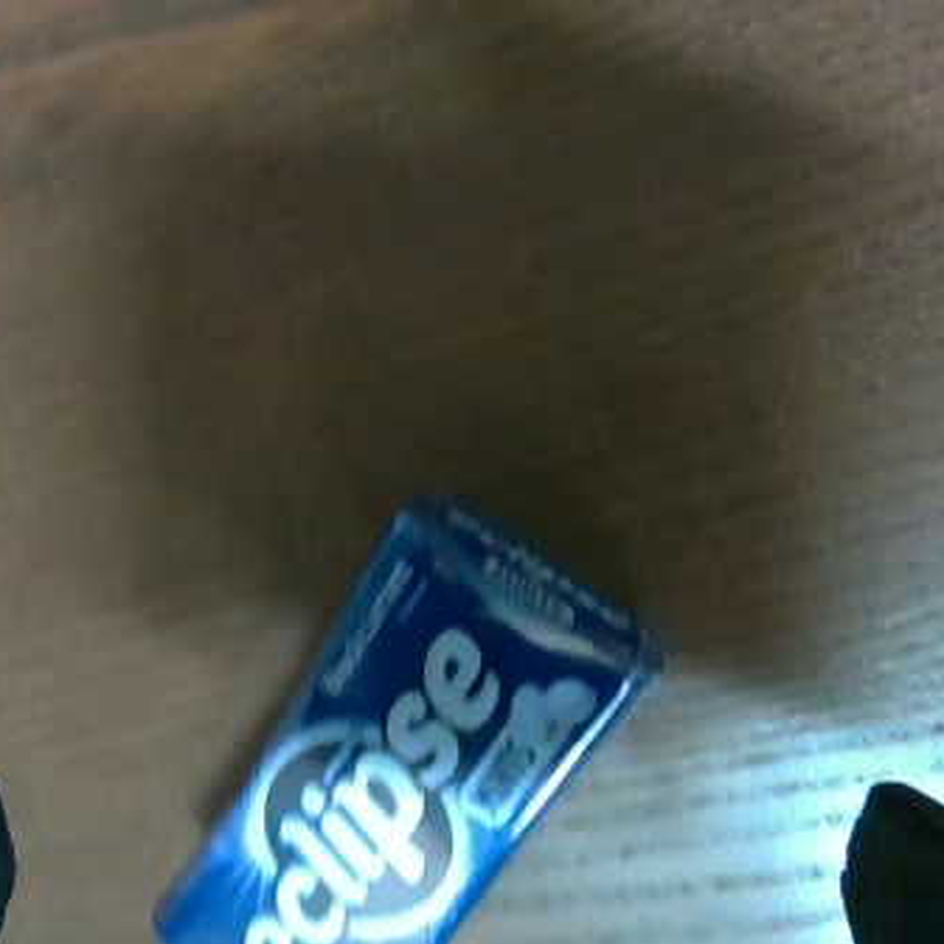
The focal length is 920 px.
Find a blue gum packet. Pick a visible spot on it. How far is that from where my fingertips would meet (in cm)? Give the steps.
Where the fingertips would meet: pixel (409, 829), depth ≈ 9.5 cm
Blue gum packet: pixel (484, 670), depth ≈ 11.2 cm
Ahead = object depth - fingertip depth = 11.2 - 9.5 = 1.7 cm
Right of the fingertips ≈ 0.9 cm
Down from the fingertips ≈ -1.4 cm
Total distance = √(ahead² + right² + down²) = √(1.7² + 0.9² + (-1.4)²) = 2.4 cm
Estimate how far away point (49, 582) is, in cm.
15.3
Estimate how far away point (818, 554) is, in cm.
12.3
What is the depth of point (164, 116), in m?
0.137
